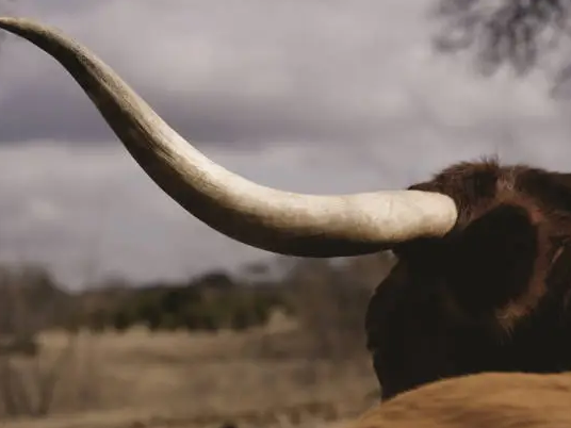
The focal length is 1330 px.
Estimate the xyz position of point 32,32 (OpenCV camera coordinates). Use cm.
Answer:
(-52, -37, 272)

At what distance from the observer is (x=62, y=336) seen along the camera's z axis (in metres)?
25.5

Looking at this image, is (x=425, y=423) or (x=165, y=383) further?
(x=165, y=383)

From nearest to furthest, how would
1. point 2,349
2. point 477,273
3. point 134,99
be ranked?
point 134,99 < point 477,273 < point 2,349

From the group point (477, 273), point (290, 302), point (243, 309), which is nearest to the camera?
point (477, 273)

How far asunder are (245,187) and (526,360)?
3.40 feet

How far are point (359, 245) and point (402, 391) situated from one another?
2.59 feet

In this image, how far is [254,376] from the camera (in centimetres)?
2835

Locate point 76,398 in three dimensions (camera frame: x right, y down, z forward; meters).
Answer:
(-3.60, 3.18, 22.83)

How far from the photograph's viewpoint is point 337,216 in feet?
10.0

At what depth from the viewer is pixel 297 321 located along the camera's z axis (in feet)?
118

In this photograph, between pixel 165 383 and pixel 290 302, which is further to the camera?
pixel 290 302

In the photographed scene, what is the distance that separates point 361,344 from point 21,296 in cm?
964

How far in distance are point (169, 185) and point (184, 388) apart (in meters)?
25.1

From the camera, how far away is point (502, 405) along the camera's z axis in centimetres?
213

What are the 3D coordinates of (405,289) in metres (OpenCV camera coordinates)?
(0.34, 0.21, 3.75)

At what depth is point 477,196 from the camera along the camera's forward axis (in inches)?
142

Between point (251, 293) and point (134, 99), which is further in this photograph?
point (251, 293)

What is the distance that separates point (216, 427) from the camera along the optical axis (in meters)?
17.7

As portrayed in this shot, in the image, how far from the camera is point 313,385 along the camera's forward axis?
26.6 meters

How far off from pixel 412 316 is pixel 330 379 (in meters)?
24.4

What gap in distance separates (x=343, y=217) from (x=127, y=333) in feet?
118

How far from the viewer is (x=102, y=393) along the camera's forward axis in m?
23.8
